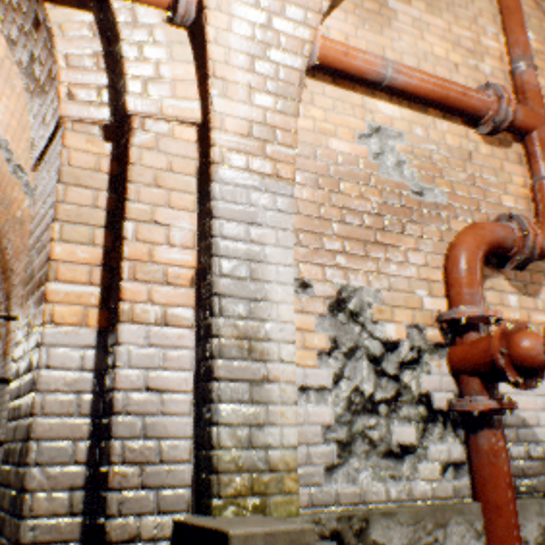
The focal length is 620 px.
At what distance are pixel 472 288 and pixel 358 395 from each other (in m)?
0.99

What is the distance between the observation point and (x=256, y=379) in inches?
112

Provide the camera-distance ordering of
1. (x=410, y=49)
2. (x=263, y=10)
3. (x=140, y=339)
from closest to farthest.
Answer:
(x=140, y=339) → (x=263, y=10) → (x=410, y=49)

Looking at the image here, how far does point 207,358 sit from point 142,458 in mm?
496

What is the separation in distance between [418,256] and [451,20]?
6.83ft

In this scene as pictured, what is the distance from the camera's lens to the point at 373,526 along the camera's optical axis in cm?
309

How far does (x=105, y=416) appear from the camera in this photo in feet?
8.71

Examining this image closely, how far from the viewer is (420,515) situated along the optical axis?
3248 mm

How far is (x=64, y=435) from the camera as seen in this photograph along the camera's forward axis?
2.60 metres

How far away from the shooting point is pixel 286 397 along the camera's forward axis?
2.90m

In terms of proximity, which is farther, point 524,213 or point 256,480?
point 524,213

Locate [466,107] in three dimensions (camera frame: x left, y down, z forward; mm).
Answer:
(-1333, -1157, 4219)

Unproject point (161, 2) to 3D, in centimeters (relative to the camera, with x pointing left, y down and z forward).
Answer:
(58, -142, 308)

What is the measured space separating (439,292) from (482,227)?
0.51 m

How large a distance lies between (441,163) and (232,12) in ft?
5.94

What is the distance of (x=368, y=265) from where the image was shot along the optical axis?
3602 mm

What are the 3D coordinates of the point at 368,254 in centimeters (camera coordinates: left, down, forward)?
(-55, -13, 362)

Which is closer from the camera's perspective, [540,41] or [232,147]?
[232,147]

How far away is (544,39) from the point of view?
5.29 m

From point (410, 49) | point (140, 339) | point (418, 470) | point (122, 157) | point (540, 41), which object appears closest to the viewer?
point (140, 339)

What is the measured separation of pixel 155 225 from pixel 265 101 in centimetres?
92

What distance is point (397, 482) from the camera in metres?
3.34

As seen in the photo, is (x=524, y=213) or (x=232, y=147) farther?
(x=524, y=213)
